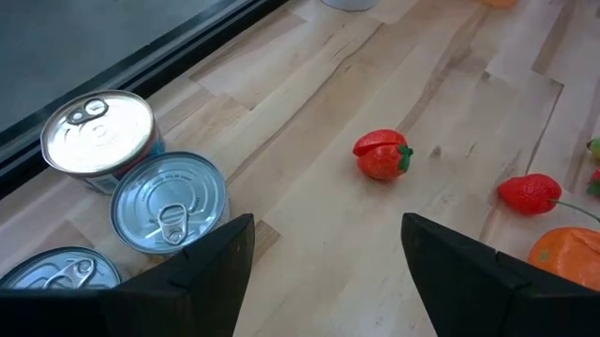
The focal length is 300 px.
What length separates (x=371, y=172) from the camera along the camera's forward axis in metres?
0.270

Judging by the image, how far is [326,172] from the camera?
0.288 m

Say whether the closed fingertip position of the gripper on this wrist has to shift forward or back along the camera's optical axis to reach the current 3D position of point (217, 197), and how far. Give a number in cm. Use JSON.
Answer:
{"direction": "forward", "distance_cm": 12.3}

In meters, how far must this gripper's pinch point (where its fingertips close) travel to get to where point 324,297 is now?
0.146

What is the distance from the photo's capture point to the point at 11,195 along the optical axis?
260mm

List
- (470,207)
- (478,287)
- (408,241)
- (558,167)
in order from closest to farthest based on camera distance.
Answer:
(478,287) < (408,241) < (470,207) < (558,167)

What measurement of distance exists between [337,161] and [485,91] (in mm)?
211

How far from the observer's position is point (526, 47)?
1.321 feet

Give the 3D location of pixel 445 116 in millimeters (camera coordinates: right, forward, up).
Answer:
(158, 332, 61)

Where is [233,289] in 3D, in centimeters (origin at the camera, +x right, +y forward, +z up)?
(-1.9, 8.3, -3.3)

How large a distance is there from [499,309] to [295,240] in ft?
0.658

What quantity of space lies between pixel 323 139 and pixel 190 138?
132 millimetres

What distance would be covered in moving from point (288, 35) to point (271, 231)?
0.259 metres

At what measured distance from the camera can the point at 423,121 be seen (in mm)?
327

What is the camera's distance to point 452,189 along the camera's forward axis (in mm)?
287

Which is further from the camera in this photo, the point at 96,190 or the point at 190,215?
the point at 96,190

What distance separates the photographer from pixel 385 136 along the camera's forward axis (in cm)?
26.5

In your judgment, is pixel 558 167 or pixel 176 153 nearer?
pixel 176 153

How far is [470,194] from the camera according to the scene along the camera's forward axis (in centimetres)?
28.5

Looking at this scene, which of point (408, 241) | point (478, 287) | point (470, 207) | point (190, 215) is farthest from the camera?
point (470, 207)

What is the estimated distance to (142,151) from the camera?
24.2 centimetres

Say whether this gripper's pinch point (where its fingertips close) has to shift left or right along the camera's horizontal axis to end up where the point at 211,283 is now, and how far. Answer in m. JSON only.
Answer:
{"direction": "left", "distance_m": 0.031}

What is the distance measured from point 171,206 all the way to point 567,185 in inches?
14.47

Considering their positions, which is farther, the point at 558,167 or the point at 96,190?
the point at 558,167

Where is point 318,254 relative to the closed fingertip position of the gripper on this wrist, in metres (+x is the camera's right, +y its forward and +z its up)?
(0.003, 0.139, -0.049)

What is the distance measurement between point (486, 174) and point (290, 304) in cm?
22.5

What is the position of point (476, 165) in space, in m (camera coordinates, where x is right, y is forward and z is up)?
(0.174, 0.302, 0.006)
